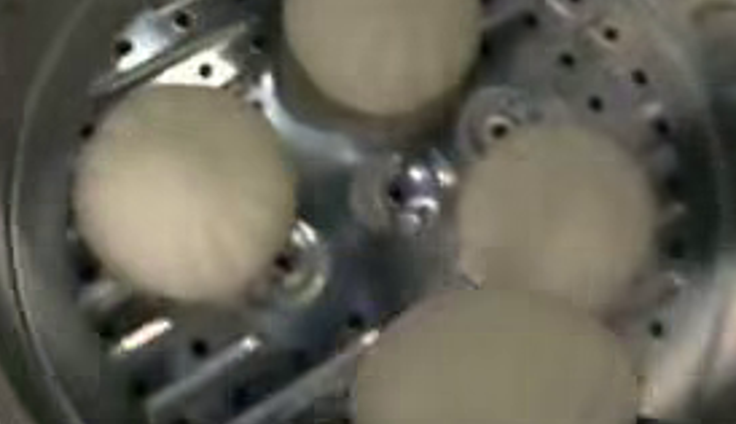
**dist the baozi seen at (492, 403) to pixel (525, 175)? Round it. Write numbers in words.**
Thirteen centimetres

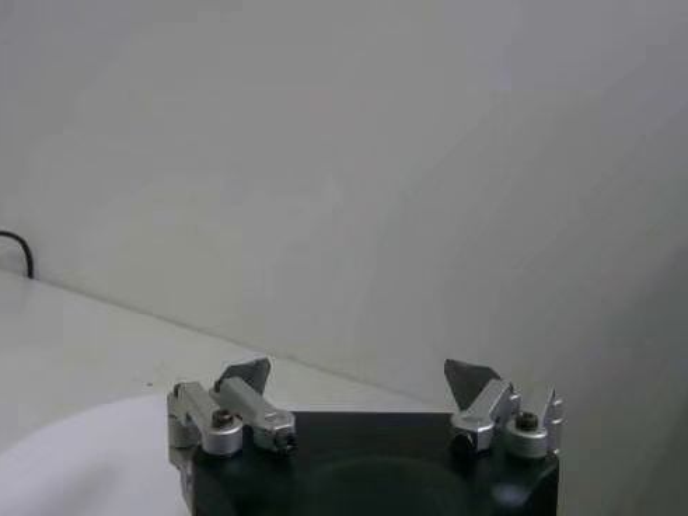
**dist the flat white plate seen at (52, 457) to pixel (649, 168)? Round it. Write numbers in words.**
Sixty centimetres

